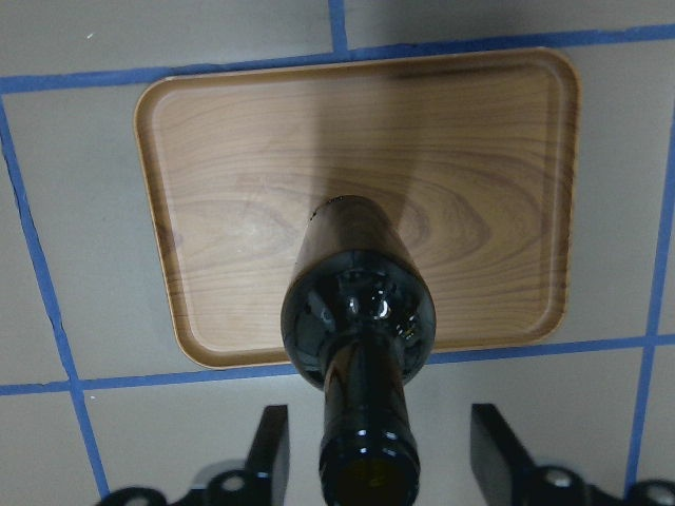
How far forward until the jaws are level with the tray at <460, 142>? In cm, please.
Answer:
20.4 centimetres
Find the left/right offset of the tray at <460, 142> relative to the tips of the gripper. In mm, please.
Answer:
Right: 74 millimetres
